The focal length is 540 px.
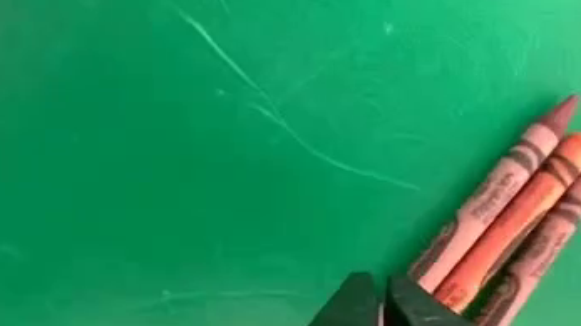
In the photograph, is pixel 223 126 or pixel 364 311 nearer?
pixel 364 311

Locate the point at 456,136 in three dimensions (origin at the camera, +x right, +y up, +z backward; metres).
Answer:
(0.042, 0.007, -0.136)

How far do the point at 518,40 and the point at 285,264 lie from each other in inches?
3.19

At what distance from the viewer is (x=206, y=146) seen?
0.124 meters

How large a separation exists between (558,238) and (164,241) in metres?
0.100

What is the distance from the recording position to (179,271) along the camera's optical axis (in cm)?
12.6

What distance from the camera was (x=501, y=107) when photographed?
5.40 inches

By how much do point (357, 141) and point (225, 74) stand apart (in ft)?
0.112

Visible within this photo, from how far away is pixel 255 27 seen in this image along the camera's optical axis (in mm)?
123

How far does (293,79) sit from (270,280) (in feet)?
0.156

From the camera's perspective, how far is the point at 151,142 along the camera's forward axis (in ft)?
0.400

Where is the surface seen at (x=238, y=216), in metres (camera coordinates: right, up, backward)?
(-0.012, -0.013, -0.127)

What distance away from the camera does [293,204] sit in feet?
0.425

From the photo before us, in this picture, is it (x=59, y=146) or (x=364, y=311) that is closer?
(x=364, y=311)

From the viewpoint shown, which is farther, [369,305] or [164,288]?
[164,288]

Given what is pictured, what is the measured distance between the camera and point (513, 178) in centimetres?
13.3

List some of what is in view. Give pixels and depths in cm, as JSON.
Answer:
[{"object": "trio", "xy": [508, 216], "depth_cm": 13.6}]

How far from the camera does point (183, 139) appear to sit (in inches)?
4.84
